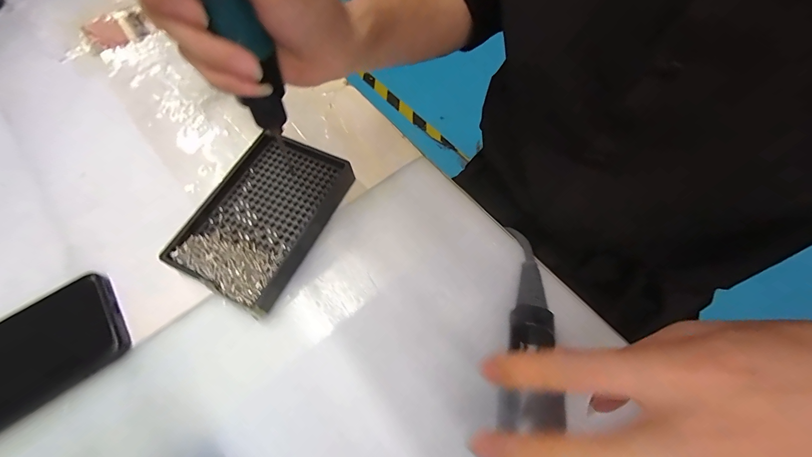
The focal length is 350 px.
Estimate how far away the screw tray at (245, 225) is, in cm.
29.0
